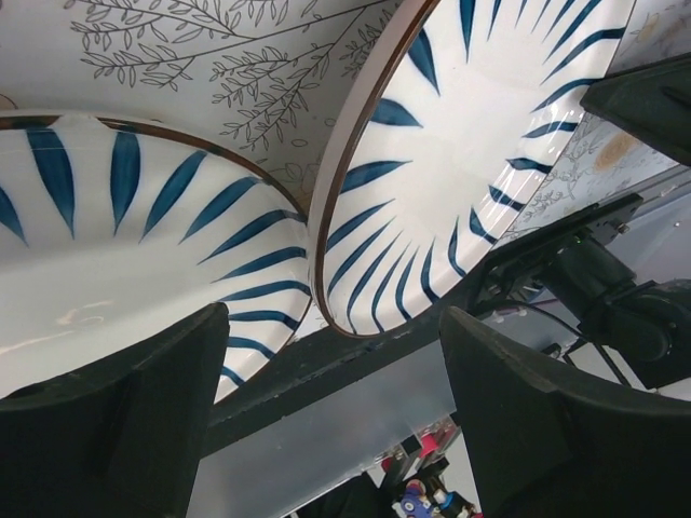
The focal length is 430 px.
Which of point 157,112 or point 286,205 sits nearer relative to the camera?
point 157,112

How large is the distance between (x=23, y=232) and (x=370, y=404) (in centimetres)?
41.2

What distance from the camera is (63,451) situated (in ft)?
0.20

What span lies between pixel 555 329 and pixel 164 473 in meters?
0.69

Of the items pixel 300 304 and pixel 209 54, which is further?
pixel 300 304

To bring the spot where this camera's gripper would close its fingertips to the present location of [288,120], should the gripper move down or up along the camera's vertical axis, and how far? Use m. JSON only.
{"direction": "up", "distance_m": 0.074}

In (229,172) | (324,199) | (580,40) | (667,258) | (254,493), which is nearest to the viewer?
(324,199)

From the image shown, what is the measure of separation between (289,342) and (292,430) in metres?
0.17

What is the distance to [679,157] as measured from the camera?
0.736 ft

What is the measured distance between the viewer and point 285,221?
186mm

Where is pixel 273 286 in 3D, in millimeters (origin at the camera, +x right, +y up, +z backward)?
(-33, -12, -220)

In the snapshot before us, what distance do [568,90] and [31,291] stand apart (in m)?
0.27

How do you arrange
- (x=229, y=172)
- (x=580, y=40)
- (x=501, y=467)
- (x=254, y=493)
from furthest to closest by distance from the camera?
1. (x=254, y=493)
2. (x=580, y=40)
3. (x=229, y=172)
4. (x=501, y=467)

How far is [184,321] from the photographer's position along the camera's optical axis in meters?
0.12

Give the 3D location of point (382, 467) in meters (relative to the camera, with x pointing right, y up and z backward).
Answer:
(0.101, -0.451, -0.928)

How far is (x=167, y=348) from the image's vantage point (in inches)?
3.99

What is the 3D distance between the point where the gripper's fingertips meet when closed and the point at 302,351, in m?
0.17

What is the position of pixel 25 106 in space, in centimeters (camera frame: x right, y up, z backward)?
(-8.9, 4.5, -11.9)

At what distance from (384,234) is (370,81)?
0.10 meters

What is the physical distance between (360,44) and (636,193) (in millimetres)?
383

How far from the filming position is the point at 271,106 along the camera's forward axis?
0.515 feet

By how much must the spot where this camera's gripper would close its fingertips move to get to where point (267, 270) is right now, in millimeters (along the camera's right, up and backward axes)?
(-33, 14, -59)

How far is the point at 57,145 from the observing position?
0.398 feet

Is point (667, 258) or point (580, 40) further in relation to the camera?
point (667, 258)

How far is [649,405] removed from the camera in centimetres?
6.4

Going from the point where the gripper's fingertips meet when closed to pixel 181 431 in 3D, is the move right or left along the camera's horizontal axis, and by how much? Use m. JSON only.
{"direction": "left", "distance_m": 0.038}

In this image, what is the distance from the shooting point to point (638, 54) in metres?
0.25
